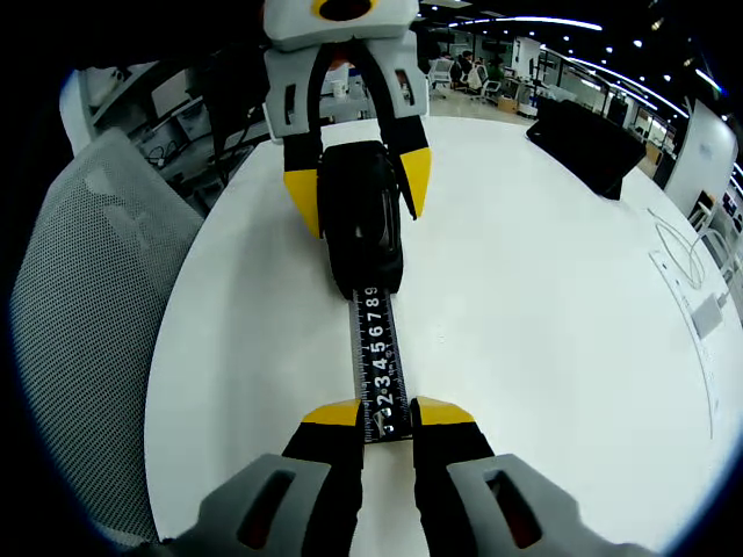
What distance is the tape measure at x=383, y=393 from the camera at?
4.7 in from the camera.

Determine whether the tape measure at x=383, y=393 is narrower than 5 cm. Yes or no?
yes

